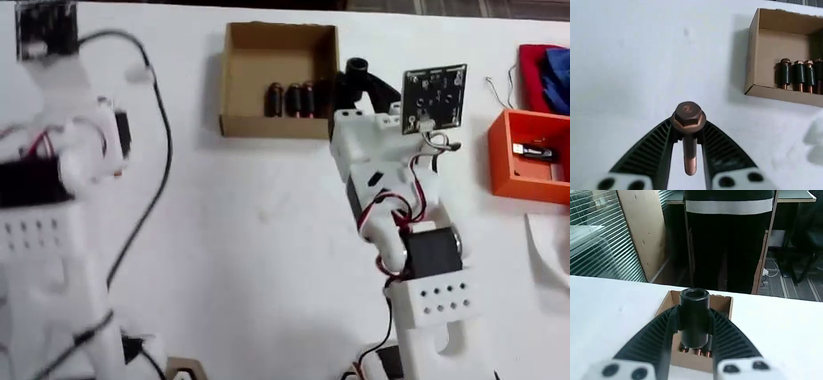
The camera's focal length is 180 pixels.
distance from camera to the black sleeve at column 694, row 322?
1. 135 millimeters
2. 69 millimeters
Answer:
1
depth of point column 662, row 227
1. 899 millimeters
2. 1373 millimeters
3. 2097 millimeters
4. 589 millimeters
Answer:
2
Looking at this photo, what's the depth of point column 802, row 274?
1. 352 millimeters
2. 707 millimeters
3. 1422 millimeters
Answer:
3
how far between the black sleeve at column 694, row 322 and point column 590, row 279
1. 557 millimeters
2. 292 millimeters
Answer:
1
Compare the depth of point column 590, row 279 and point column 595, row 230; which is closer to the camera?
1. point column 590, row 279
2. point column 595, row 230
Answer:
1
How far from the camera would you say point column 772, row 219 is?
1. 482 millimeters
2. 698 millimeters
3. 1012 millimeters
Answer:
3
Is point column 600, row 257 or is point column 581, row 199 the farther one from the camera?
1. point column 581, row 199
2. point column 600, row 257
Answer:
2
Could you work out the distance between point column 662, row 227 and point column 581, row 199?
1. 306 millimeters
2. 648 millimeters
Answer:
2
